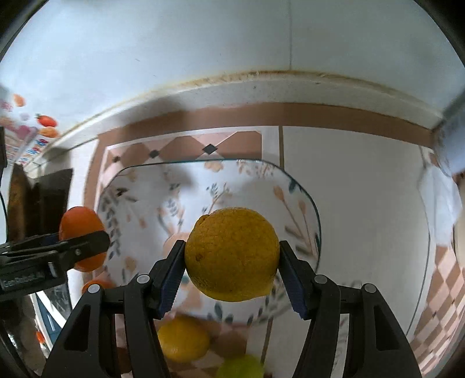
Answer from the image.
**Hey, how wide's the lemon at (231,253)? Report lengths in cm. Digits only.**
5.1

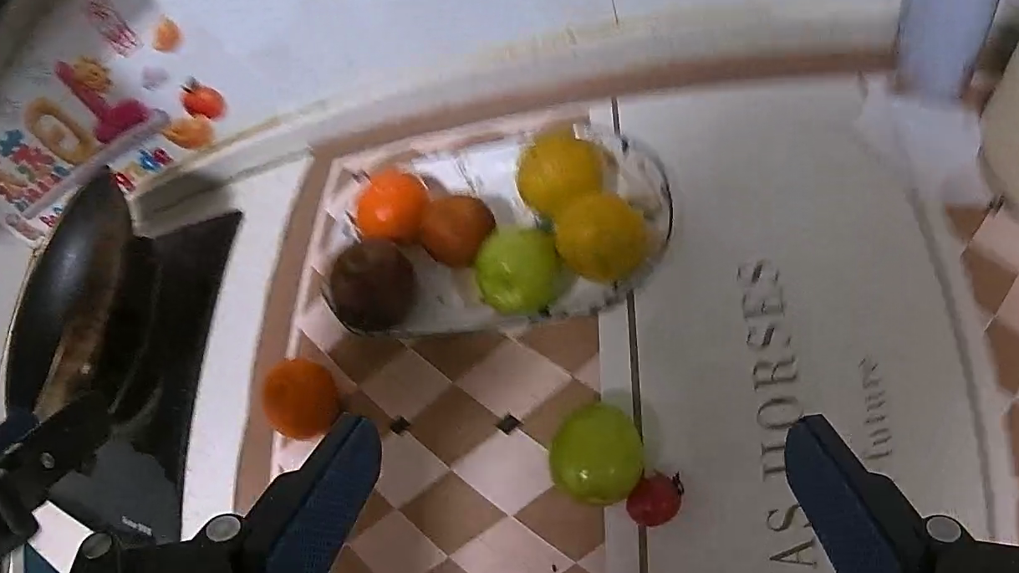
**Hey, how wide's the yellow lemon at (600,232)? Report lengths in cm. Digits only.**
5.6

